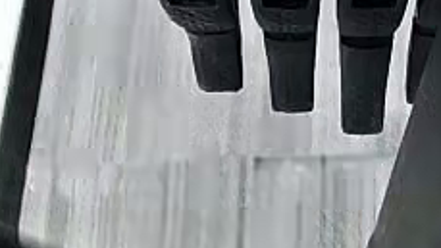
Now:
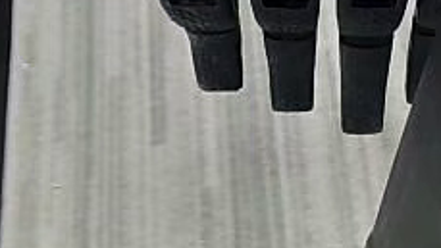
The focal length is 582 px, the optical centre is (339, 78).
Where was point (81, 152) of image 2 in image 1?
[126, 1]
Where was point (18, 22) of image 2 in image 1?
out of view
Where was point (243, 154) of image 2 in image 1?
hidden
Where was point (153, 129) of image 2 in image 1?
out of view
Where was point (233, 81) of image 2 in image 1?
on the gripper
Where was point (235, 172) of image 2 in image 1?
hidden
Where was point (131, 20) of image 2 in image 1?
out of view
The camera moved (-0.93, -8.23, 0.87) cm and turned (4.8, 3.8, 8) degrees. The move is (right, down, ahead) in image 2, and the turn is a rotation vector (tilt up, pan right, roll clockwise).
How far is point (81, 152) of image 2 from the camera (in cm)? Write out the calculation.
In image 1: (126, 1)
Lens distortion: small
Corrected for the turn = (126, 1) rotated by (-4.8, -3.8, -8) degrees = (77, 82)
Disparity in y = 82 - 152 = -70 px
Pixels from centre = 82 - 78 = 4 px
Depth = (focal length * move down - pixels from centre * move ahead) / disparity = (582 * (-8.23) - 4 * 0.87) / (-70) = (-4789.86 - 3.48) / (-70) = -4793.34 / (-70) = 68.5 cm
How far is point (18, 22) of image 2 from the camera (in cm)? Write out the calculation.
In image 1: out of view, so can't triangulate
Depth ~ 78.5 cm
